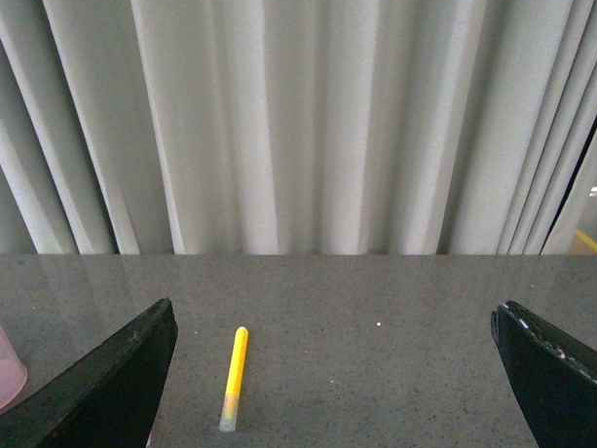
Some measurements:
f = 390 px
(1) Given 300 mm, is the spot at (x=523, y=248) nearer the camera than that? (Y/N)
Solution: N
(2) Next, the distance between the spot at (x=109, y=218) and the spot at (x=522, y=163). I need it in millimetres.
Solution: 678 mm
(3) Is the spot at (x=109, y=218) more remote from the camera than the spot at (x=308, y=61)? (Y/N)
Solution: Y
